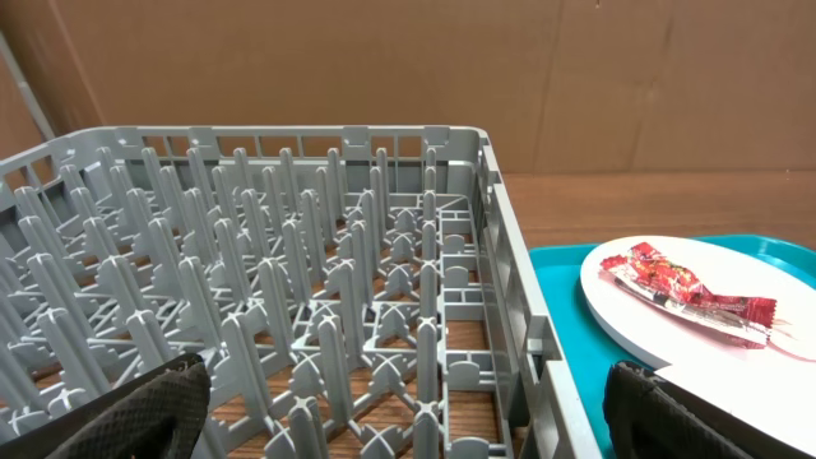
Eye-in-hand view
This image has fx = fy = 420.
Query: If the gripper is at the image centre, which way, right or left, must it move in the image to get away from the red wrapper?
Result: Left.
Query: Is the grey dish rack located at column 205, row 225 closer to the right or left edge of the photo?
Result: Left.
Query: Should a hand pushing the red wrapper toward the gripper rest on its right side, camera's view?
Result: Yes.
